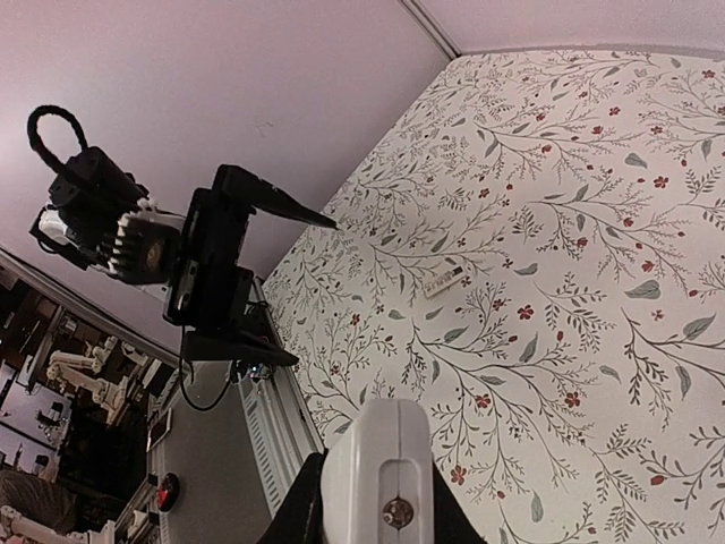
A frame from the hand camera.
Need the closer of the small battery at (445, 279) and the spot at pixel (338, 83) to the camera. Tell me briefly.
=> The small battery at (445, 279).
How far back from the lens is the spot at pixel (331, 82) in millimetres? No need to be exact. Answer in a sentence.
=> I'd estimate 783 mm.
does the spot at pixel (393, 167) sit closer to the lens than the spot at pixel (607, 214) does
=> no
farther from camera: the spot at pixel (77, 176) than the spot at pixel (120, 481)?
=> no
